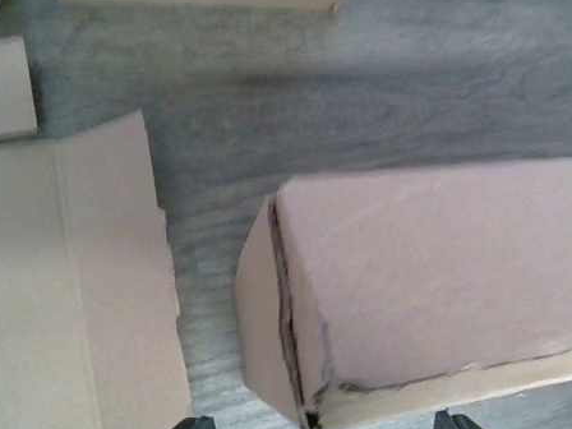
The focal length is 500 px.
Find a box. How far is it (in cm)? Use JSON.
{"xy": [427, 289], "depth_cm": 12.3}
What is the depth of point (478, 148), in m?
0.36
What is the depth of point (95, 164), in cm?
28.4
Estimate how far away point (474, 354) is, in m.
0.12
